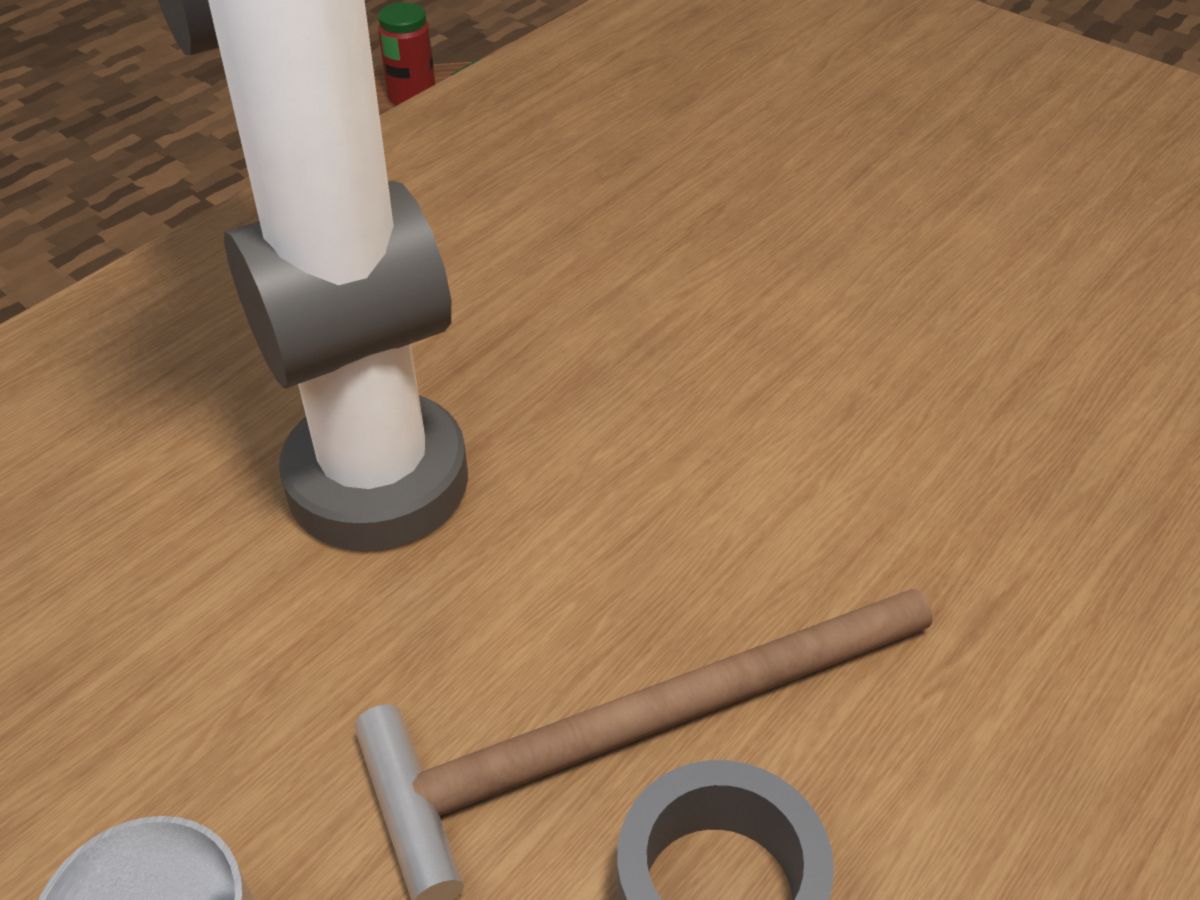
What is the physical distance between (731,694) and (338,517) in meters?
0.266

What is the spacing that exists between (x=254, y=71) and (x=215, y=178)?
7.606 ft

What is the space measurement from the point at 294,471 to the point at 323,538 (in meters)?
0.047

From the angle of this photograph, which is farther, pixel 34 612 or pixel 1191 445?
pixel 1191 445

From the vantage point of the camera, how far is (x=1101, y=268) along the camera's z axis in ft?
3.237

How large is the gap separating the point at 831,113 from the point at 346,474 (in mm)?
629

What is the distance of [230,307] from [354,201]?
1.213 ft

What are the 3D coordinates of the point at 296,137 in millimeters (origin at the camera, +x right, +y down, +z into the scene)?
(-145, -150, 588)

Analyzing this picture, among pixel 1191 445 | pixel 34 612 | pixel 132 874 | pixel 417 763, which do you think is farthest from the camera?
pixel 1191 445

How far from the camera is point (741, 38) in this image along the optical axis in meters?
1.250

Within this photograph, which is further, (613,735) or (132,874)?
(613,735)

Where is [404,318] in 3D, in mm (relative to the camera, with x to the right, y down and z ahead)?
(-109, -73, 683)

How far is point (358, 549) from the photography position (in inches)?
30.79

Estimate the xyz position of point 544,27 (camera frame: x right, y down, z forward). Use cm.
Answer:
(-5.7, -43.7, 126.8)

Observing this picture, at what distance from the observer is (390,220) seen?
66.6cm

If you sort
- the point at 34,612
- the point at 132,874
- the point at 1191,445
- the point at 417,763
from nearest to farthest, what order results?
the point at 132,874, the point at 417,763, the point at 34,612, the point at 1191,445

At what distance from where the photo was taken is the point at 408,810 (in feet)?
2.079

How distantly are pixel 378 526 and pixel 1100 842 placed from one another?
1.475ft

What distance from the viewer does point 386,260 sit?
66.8cm

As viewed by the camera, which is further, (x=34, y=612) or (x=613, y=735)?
(x=34, y=612)

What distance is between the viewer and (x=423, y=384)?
2.937 feet

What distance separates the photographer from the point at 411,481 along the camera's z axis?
781 mm

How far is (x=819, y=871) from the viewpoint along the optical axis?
58.8 cm
